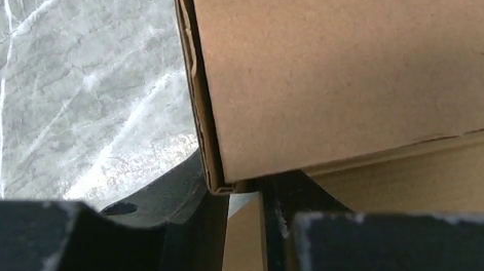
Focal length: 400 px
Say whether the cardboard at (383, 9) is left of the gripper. no
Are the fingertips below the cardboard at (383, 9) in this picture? yes
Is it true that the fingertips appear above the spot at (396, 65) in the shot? no
